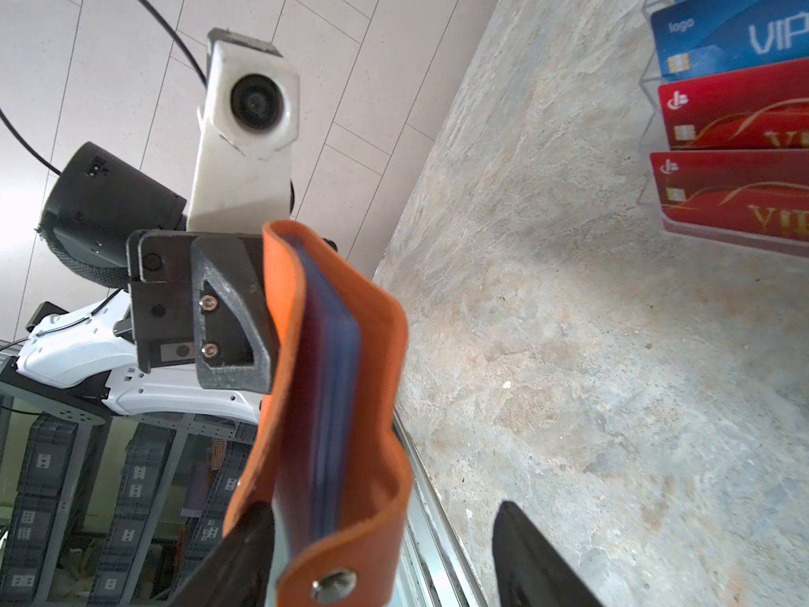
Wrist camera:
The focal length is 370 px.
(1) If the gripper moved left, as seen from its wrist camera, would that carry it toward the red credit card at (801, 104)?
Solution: no
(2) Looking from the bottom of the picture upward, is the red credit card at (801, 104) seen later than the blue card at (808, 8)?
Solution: no
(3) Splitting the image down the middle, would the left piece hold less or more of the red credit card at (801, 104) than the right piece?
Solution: less
